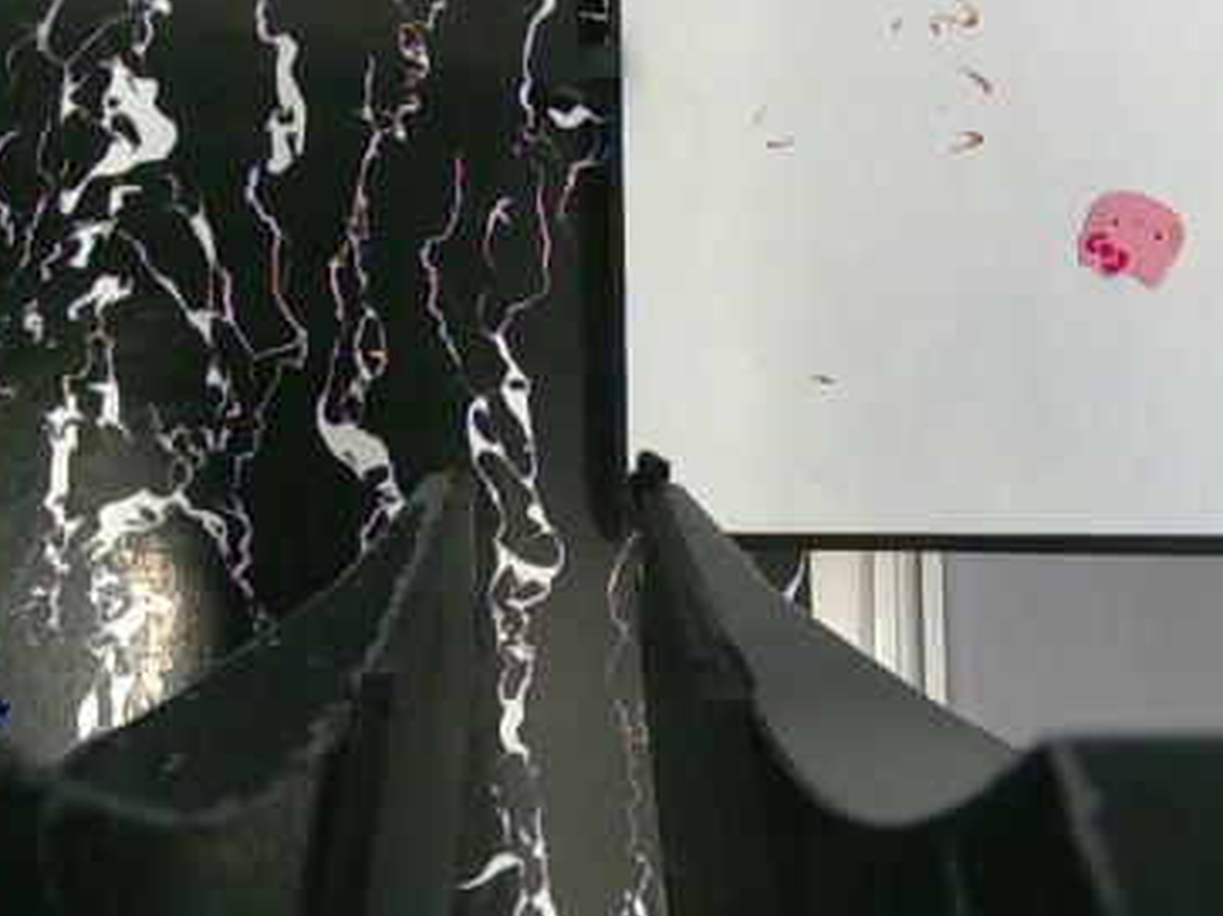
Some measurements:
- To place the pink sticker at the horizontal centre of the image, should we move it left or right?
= left
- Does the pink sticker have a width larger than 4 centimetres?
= no
